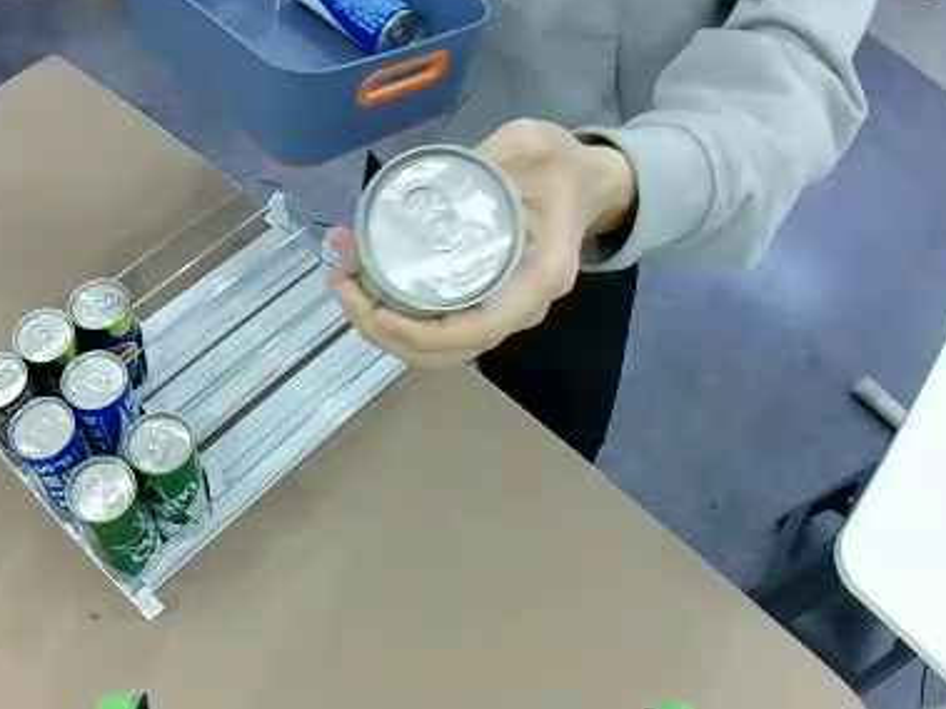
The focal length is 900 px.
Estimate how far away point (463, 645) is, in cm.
73.2
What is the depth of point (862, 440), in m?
1.887
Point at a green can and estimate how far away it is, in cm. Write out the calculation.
Location: (443, 233)
Edge pixels: (355, 237), (522, 225)
Size in pixels = sqrt((522 - 355)**2 + (237 - 225)**2) = 167 px
Actual size ~ 6.9 cm
Distance = focal length * actual size / size in pixels = 900 * 6.9 / 167 = 37.2 cm
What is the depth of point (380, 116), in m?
0.593
